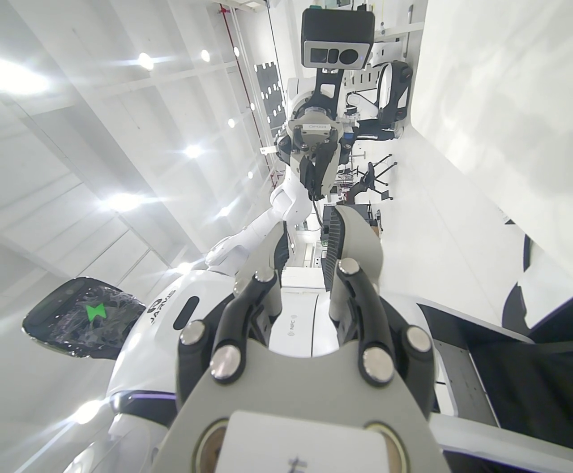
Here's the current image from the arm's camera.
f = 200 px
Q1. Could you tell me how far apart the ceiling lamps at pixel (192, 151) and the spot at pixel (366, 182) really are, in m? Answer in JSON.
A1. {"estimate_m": 3.86}

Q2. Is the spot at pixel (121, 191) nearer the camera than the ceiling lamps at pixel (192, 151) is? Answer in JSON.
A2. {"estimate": true}

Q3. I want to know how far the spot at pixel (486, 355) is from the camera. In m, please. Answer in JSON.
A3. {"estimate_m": 0.49}

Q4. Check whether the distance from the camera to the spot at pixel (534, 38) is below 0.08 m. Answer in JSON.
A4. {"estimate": false}

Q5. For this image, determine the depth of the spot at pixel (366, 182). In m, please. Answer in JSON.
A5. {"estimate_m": 3.65}

